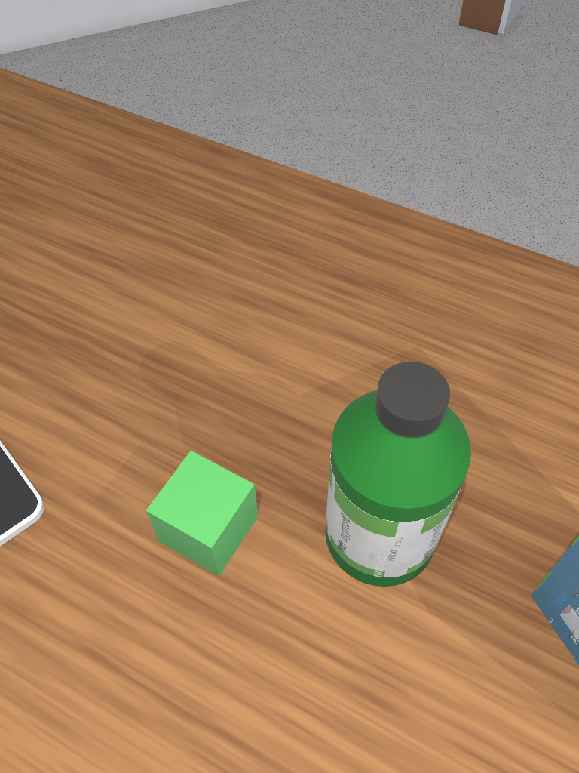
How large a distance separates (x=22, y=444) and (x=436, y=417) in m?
0.284

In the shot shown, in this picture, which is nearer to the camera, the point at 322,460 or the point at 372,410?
the point at 372,410

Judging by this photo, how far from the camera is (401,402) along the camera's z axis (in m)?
0.293

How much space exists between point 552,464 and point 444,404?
184mm

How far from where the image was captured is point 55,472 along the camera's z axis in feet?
1.454

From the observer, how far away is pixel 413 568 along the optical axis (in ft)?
1.265

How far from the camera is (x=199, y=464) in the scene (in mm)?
397

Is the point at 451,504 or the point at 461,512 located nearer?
the point at 451,504

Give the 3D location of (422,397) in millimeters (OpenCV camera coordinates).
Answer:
(55, 5, 295)

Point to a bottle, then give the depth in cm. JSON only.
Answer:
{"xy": [394, 475], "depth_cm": 31.0}

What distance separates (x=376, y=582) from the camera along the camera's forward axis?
395 mm

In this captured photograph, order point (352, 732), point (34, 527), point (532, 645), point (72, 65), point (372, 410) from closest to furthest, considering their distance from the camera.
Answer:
point (372, 410) → point (352, 732) → point (532, 645) → point (34, 527) → point (72, 65)

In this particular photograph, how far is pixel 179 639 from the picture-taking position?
385mm

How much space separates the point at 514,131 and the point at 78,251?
6.033 ft

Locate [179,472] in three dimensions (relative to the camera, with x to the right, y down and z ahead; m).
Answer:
(-0.061, 0.048, 0.394)

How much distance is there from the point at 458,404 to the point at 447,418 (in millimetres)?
157

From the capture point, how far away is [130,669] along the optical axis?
376 mm

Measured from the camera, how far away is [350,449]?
0.322m
